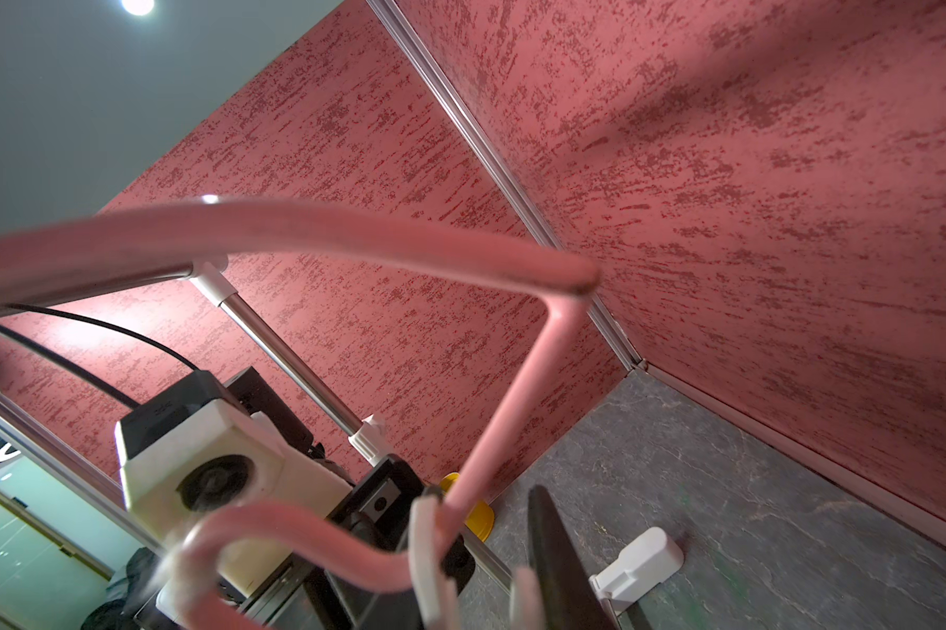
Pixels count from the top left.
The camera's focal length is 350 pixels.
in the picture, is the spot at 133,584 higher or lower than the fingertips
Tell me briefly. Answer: The spot at 133,584 is lower in the picture.
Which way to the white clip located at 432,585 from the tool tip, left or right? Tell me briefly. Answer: Left for the white clip located at 432,585.
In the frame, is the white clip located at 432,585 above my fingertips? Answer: No.
